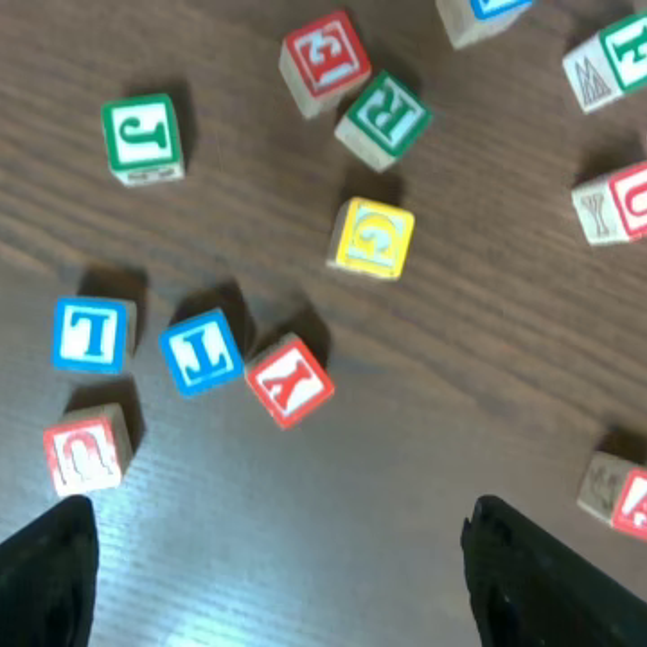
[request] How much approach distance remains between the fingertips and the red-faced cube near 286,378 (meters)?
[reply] Projected onto the approach axis, the distance from the fingertips to the red-faced cube near 286,378 comes to 0.152 meters.
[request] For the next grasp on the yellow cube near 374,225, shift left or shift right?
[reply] In this image, the yellow cube near 374,225 sits on the gripper's right.
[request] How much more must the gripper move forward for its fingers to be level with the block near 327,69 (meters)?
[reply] Along the tool axis, the block near 327,69 sits beyond the tool tip by 0.205 meters.
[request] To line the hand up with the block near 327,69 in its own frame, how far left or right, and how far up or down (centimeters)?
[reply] Aligning the claw with the block near 327,69 in the tool frame takes 2.2 centimeters right and 6.0 centimeters up.
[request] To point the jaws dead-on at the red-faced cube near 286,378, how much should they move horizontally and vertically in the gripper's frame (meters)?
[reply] To line the gripper up with the red-faced cube near 286,378 in its own frame, it should move 0.004 meters right and 0.064 meters down.
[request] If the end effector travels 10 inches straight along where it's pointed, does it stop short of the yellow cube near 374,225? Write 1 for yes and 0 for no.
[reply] 0
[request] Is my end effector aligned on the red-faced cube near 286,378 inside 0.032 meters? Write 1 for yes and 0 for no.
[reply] 0
